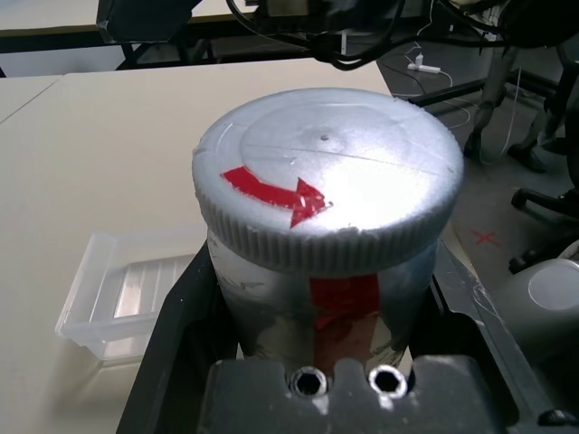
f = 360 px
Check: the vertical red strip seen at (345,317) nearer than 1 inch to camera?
No.

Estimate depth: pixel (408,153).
3 inches.

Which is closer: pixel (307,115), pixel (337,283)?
Pixel (337,283).

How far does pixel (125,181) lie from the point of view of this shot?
15 inches.

